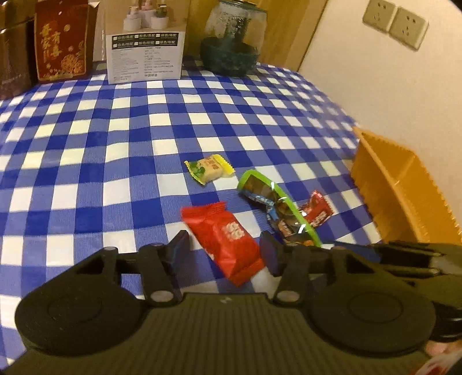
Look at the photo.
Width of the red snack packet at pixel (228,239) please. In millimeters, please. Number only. 34
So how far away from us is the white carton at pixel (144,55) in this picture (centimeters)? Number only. 29.5
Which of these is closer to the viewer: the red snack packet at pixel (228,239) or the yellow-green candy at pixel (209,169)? red snack packet
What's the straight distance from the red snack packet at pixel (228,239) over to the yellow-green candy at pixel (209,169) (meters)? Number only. 0.084
